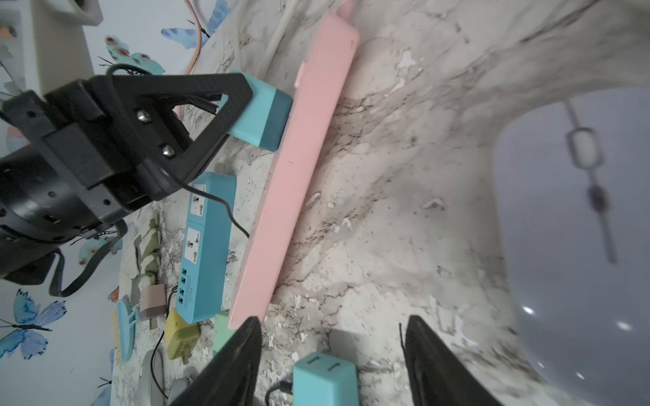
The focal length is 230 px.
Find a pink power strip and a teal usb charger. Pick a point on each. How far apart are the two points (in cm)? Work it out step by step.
Pink power strip: pixel (299, 168), depth ≈ 15.8 cm
Teal usb charger: pixel (261, 118), depth ≈ 14.9 cm
Gap in the image plane ≈ 3.8 cm
Depth gap = 15.8 − 14.9 = 0.9 cm
Straight-line distance = √(gap in the image plane² + depth gap²) = √(3.8² + 0.9²) = 3.9 cm
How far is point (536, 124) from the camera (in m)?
0.10
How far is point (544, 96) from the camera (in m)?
0.11
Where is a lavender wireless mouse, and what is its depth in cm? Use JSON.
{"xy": [581, 245], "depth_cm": 8.3}
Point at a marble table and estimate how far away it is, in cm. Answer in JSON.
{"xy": [386, 176], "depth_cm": 15.3}
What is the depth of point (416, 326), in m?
0.09
